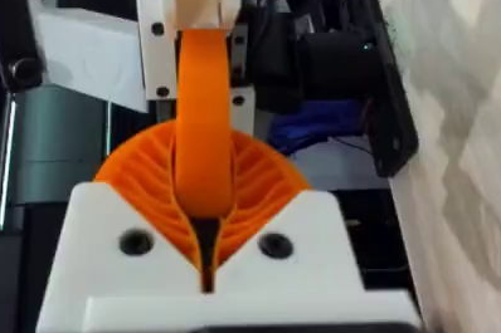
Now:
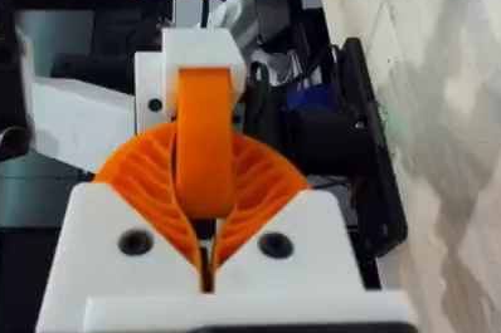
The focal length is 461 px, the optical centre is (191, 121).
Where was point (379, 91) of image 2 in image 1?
[387, 9]
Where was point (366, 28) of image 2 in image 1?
out of view
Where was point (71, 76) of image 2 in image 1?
[76, 5]
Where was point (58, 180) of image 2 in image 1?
[81, 160]
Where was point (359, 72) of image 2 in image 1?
out of view
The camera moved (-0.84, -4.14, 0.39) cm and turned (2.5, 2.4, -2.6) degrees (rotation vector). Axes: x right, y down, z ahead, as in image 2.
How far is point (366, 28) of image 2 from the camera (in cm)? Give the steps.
Same point in image 1: out of view, so can't triangulate
Estimated depth ≈ 41.4 cm
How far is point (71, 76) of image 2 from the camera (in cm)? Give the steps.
Same point in image 1: (76, 5)
Lens distortion: small
With the camera's turn undone = (76, 5) rotated by (-2.5, -2.4, 2.6) degrees = (62, 19)
Disparity in y = 19 − 76 = -57 px
Pixels from centre = 19 − 121 = -102 px
Depth = (focal length × move down − pixels from centre × move ahead) ÷ disparity = (461 × (-4.14) − (-102) × 0.39) ÷ (-57) = (-1908.54 − (-39.78)) ÷ (-57) = -1868.76 ÷ (-57) = 32.8 cm
